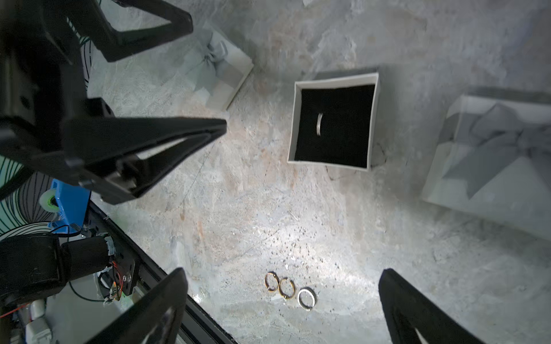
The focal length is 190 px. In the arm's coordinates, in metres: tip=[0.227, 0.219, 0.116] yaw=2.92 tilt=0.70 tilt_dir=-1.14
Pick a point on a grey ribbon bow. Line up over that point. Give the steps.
Grey ribbon bow: at (506, 139)
Where the gripper would land: (333, 231)
Error right in the image ≈ 0.115 m
Error up in the image ≈ 0.072 m
Image right, in the arm's axes = (cos(yaw), sin(yaw)) = (cos(2.92), sin(2.92)) = (-0.976, 0.220)
Image up, in the arm's axes = (-sin(yaw), cos(yaw)) = (-0.220, -0.976)
Move = error right · image right + error up · image up = 0.115 · (-0.976, 0.220) + 0.072 · (-0.220, -0.976) = (-0.128, -0.045) m
Target = tip + move = (0.227, 0.219) + (-0.128, -0.045) = (0.099, 0.174) m
Distance to move = √((-0.128)² + (-0.045)²) = 0.136 m
Lined up to begin with (within 0.02 m)? 0.136 ≥ 0.02, so no
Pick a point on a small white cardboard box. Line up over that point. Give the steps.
Small white cardboard box: at (364, 79)
Where the gripper would land: (333, 231)
Error right in the image ≈ 0.033 m
Error up in the image ≈ 0.132 m
Image right, in the arm's axes = (cos(yaw), sin(yaw)) = (cos(2.92), sin(2.92)) = (-0.976, 0.220)
Image up, in the arm's axes = (-sin(yaw), cos(yaw)) = (-0.220, -0.976)
Move = error right · image right + error up · image up = 0.033 · (-0.976, 0.220) + 0.132 · (-0.220, -0.976) = (-0.061, -0.122) m
Target = tip + move = (0.227, 0.219) + (-0.061, -0.122) = (0.166, 0.097) m
Distance to move = √((-0.061)² + (-0.122)²) = 0.136 m
Lined up to begin with (within 0.02 m)? 0.136 ≥ 0.02, so no
